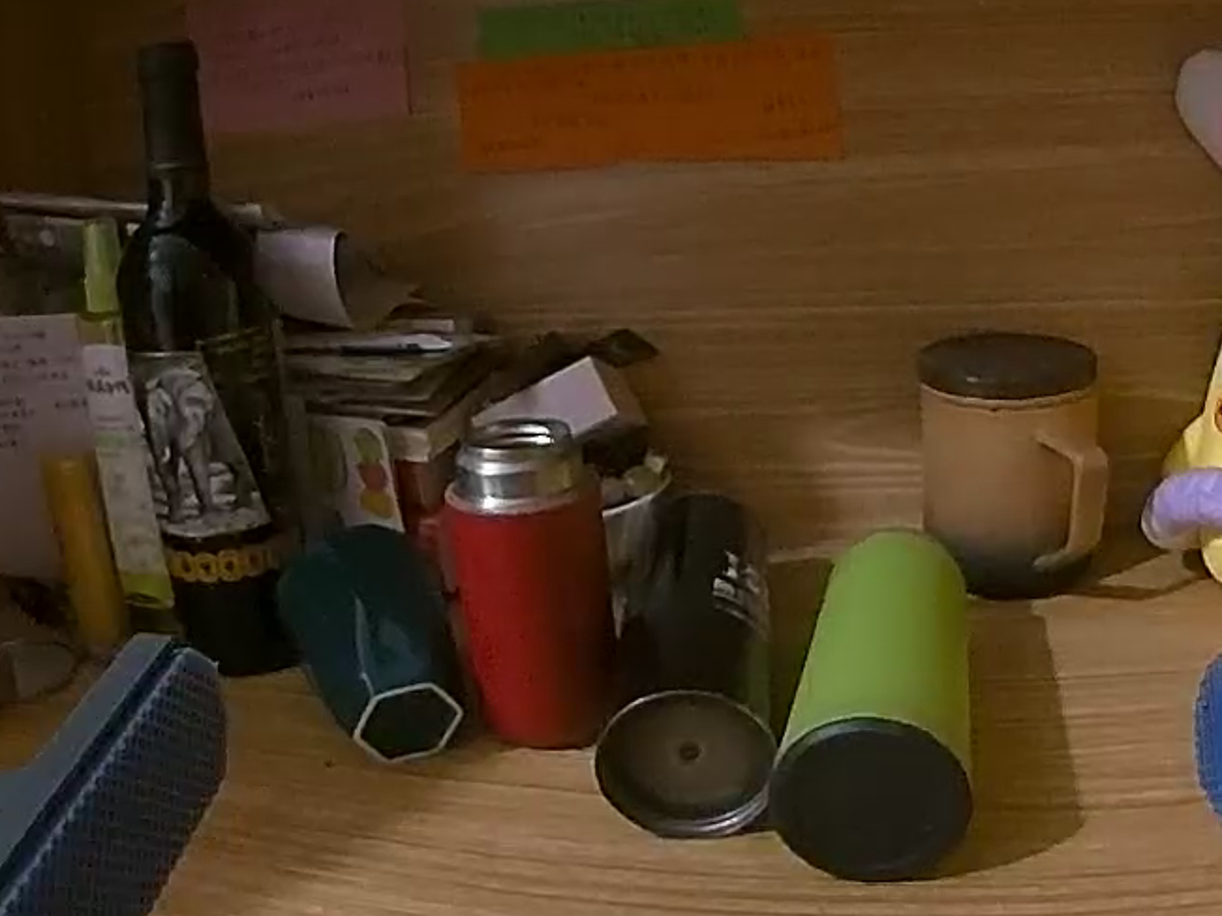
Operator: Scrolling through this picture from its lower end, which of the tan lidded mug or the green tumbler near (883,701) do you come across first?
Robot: the green tumbler
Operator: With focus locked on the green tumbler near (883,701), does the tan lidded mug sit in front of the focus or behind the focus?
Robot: behind the focus
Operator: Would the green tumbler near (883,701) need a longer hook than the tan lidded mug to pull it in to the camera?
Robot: no
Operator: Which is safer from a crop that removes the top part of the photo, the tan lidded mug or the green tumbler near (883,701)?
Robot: the green tumbler
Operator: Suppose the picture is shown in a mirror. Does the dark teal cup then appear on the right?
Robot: yes
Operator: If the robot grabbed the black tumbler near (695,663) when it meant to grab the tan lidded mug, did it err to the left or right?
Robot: left
